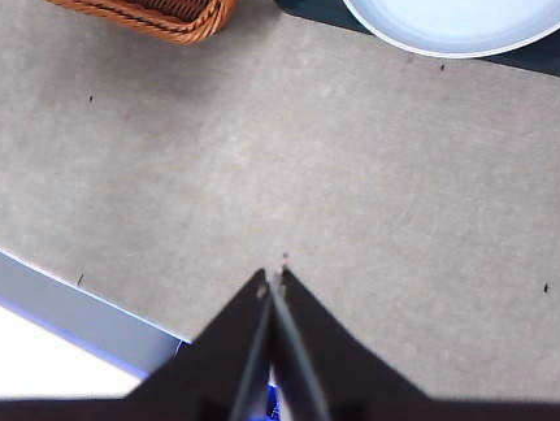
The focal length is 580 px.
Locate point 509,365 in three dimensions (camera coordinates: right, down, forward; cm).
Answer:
(14.2, 9.6, 37.4)

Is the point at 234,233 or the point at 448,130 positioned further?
the point at 234,233

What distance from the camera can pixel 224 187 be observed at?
0.456 metres

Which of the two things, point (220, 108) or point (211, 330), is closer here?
point (211, 330)

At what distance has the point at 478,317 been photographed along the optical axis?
38.4cm

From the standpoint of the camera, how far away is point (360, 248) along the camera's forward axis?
41.5 centimetres

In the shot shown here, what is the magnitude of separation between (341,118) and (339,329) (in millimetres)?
347

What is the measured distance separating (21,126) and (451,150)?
0.376 meters

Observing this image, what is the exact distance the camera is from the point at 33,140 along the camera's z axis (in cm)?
52.1

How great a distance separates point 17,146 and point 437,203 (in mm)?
369

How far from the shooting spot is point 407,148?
416 millimetres

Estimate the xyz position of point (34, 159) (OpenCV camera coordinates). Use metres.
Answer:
(-0.218, -0.046, 0.517)

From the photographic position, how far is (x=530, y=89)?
396mm

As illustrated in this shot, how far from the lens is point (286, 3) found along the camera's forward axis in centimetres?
46.1

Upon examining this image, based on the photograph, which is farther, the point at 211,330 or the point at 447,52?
the point at 447,52

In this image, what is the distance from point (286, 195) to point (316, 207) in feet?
0.082

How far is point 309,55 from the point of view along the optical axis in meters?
0.452

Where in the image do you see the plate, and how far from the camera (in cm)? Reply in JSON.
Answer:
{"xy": [496, 5], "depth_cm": 40.7}
